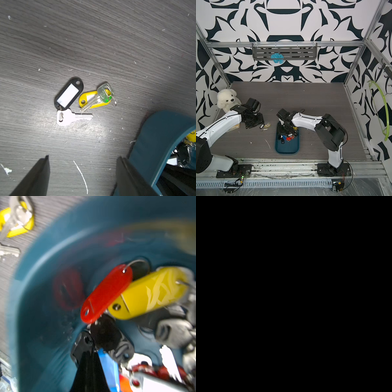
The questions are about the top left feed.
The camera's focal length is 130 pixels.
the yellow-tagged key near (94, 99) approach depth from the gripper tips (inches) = 3.7
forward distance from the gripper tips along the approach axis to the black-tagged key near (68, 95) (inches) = 3.5
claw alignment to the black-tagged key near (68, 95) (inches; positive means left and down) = +0.5, -0.4
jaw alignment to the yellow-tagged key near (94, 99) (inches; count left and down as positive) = -0.8, -0.1
